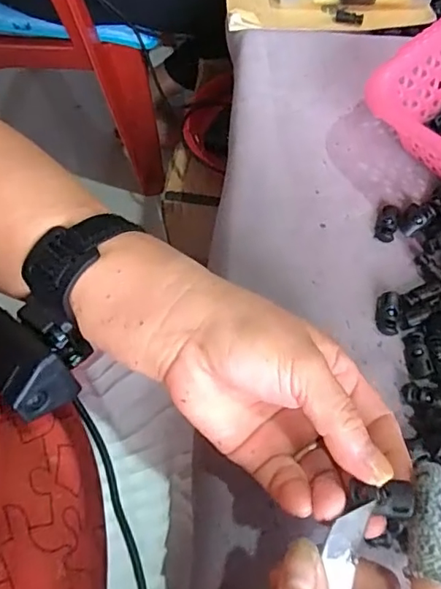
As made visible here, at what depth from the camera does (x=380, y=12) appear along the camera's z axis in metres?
0.468

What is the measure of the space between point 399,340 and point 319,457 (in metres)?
0.105

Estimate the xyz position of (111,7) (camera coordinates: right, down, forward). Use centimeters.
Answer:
(-16.9, -43.9, 73.7)

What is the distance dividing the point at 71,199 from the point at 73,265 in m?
0.047

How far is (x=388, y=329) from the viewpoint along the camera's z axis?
0.339 m

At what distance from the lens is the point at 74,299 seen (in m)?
0.283

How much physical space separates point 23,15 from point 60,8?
4.13 inches

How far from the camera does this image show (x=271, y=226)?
379mm

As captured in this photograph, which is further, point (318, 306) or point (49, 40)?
point (49, 40)

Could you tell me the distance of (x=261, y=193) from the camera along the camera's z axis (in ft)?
1.279

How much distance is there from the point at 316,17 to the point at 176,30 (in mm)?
410

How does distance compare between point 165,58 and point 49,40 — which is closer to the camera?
point 49,40

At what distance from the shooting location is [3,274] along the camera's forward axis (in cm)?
29.9

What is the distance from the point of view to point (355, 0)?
46.4 cm

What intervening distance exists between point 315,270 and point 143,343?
0.148m

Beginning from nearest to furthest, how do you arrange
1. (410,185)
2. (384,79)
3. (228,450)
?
(228,450), (384,79), (410,185)

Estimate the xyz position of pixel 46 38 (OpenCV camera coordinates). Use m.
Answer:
(-0.267, -0.393, 0.755)

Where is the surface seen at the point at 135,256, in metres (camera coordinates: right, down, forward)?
(-0.044, -0.022, 0.278)

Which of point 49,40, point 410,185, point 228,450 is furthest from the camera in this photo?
point 49,40

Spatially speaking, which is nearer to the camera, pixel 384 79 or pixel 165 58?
pixel 384 79

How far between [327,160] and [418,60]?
10.3cm

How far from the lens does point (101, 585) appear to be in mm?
312

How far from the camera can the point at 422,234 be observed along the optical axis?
0.361 m
